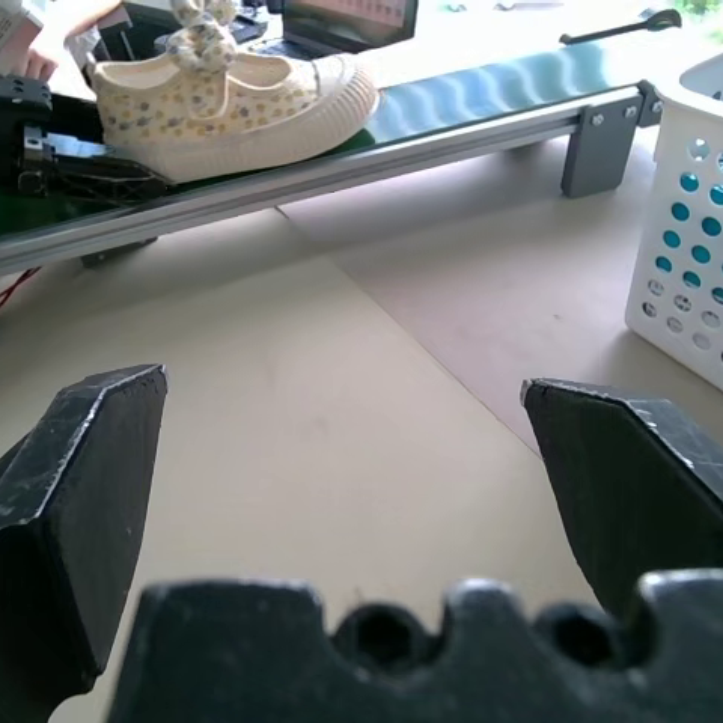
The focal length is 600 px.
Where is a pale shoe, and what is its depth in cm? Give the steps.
Position in the image: (192, 121)
Edge pixels: (99, 111), (359, 66)
Apparent size = √((359 − 99)² + (111 − 66)²) = 264 px
Real size ≈ 15.0 cm
Depth = focal length × real size ÷ apparent size = 600 × 15.0 ÷ 264 = 34.1 cm
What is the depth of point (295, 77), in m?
0.33
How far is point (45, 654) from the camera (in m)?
0.06
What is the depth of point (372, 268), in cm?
38.8
